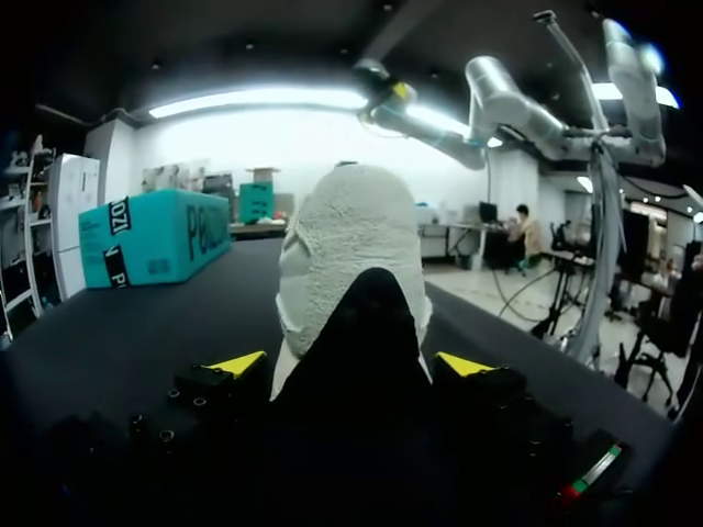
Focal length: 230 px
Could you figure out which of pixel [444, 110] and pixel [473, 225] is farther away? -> pixel [473, 225]
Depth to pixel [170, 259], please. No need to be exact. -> about 0.3 m
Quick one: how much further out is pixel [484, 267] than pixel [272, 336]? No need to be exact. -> about 3.4 m
